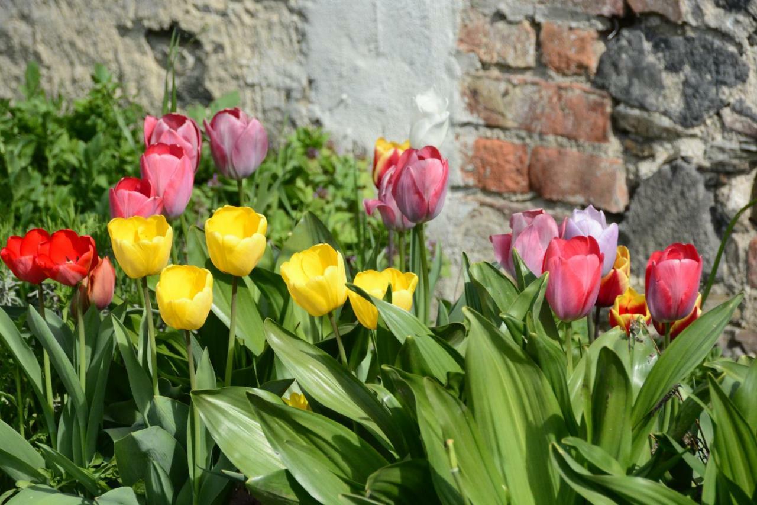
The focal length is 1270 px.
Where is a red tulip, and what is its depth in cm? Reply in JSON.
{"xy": [573, 276], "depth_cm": 108.1}
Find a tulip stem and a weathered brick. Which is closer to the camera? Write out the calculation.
Tulip stem: pixel (151, 336), depth ~ 113.1 cm
Weathered brick: pixel (540, 107), depth ~ 189.3 cm
Comparison: 113.1 < 189.3
Closer: tulip stem
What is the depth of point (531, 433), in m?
1.030
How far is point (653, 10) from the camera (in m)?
1.841
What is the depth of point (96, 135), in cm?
192.1
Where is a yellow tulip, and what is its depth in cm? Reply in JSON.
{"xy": [316, 279], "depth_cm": 108.3}
